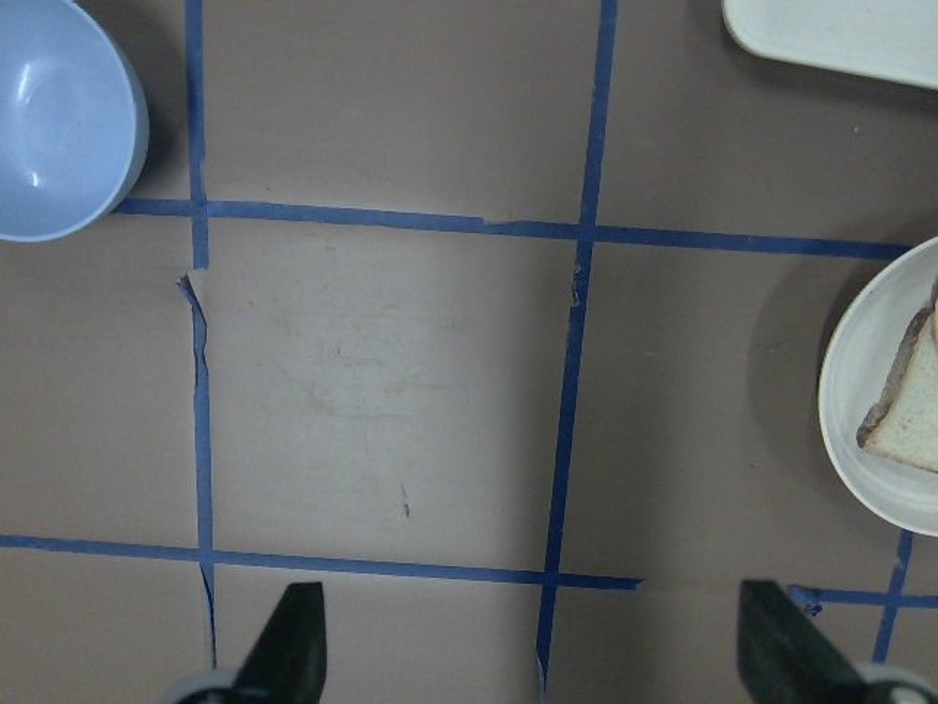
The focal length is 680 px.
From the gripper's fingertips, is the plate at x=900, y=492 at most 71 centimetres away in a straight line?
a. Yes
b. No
a.

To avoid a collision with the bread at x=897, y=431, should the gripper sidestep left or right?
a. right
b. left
b.

